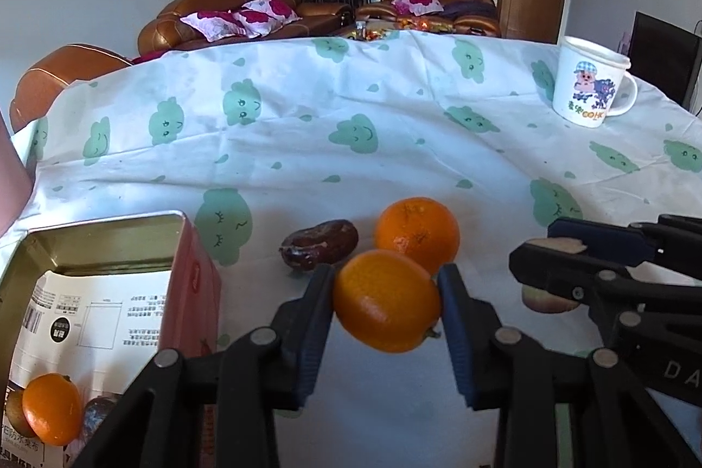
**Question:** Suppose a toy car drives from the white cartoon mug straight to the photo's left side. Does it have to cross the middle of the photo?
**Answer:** yes

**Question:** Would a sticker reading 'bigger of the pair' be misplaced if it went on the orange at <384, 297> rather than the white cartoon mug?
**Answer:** yes

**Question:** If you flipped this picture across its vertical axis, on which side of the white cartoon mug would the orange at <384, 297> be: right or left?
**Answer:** right

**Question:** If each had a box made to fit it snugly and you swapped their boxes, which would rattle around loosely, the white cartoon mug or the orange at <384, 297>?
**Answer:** the orange

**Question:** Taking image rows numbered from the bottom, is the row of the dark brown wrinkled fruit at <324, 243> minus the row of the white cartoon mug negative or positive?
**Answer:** negative

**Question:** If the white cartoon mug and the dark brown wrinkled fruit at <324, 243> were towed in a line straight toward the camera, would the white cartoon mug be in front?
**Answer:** no

